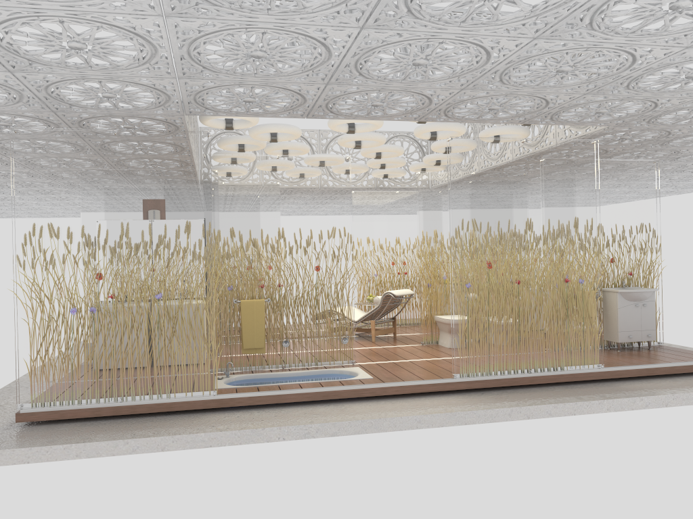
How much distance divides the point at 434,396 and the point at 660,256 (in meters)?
4.29

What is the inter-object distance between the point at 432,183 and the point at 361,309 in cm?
329

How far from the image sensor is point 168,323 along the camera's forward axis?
5809 mm

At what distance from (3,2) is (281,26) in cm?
155

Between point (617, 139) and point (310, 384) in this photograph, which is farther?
point (617, 139)

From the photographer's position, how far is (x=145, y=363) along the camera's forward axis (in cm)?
576

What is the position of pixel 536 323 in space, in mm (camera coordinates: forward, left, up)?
(6640, -2100, -708)

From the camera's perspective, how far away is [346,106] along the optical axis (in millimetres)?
5851

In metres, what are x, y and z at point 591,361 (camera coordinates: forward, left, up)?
(6.78, -2.76, -1.15)

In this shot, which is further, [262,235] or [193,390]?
[262,235]

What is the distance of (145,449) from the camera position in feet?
16.8

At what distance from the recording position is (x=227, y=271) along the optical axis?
7.16m

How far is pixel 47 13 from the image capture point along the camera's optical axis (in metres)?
3.49

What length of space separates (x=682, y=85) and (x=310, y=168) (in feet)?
13.2

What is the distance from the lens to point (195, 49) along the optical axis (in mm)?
4144

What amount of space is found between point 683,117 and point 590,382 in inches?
123

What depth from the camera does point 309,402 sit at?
6.25m

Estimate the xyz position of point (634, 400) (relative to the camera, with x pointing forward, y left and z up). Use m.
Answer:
(6.13, -2.94, -1.44)

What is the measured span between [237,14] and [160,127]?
10.6ft

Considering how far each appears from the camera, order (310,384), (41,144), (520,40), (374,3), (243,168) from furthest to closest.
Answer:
(243,168)
(310,384)
(41,144)
(520,40)
(374,3)

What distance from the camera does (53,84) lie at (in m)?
4.85

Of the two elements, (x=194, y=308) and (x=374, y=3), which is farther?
(x=194, y=308)

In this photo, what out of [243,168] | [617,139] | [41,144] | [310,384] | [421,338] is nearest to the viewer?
[41,144]
